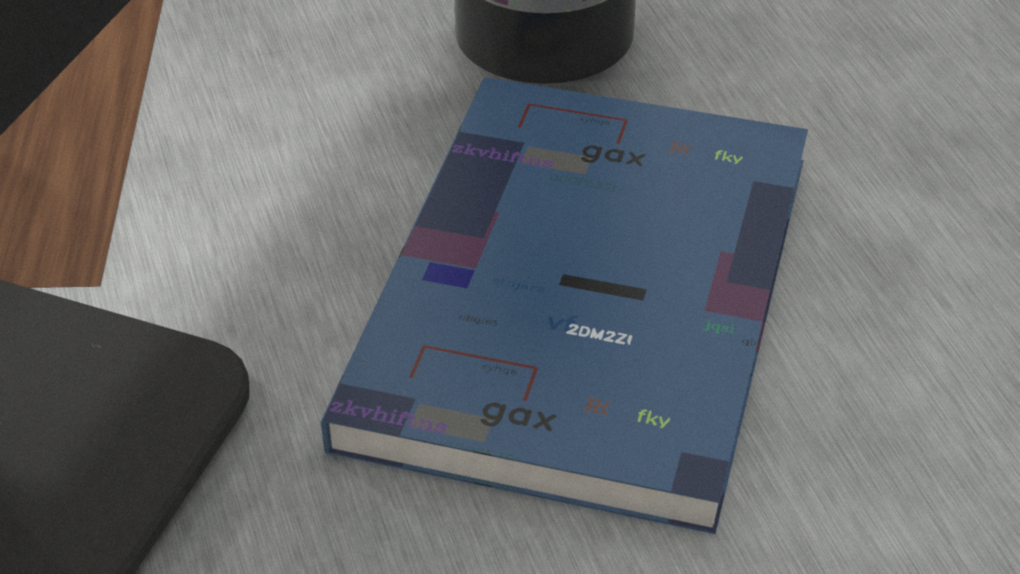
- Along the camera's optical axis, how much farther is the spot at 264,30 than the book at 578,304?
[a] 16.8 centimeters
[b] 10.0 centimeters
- [a]
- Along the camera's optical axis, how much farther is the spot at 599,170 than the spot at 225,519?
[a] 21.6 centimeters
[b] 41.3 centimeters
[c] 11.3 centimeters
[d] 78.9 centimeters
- [c]
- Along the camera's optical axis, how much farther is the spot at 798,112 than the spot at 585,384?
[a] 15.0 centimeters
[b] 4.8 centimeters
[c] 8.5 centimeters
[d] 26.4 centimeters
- [a]
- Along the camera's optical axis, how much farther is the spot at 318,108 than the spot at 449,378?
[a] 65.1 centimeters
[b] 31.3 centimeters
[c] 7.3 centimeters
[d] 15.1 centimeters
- [d]
